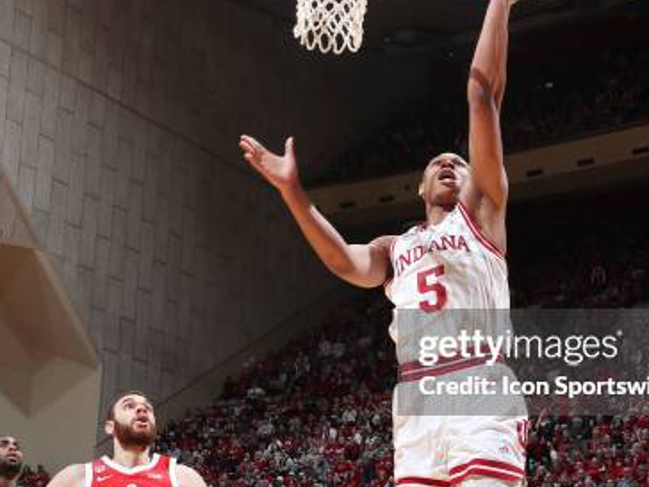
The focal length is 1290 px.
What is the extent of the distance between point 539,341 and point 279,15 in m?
10.5

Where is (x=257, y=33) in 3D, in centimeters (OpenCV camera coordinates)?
(-140, -441, 2711)

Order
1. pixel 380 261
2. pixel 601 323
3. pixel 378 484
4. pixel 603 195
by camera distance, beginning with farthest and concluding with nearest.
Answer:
pixel 603 195 > pixel 601 323 > pixel 378 484 > pixel 380 261

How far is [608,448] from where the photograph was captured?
15189 mm

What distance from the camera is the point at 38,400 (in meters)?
24.5

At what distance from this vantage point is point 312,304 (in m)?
27.8

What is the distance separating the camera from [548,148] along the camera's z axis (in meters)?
25.1

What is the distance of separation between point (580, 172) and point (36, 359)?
1102 cm

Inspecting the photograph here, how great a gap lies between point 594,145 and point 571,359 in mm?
6394

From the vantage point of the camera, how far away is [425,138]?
92.9ft

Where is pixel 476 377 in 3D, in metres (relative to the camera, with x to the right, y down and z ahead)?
(0.52, 0.46, 4.43)

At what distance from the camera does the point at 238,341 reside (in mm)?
25944

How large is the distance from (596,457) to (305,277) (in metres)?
13.4

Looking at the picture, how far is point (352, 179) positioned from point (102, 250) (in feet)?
21.3

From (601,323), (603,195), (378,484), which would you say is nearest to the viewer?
(378,484)

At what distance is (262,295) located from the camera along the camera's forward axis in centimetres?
2662

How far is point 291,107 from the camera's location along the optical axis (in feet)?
91.7

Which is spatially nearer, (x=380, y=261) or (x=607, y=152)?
(x=380, y=261)

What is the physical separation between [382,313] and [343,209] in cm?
278

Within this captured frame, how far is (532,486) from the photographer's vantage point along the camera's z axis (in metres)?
15.1

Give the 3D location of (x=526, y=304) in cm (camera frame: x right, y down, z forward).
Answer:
(369, 111, 2369)

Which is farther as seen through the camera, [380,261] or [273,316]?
[273,316]
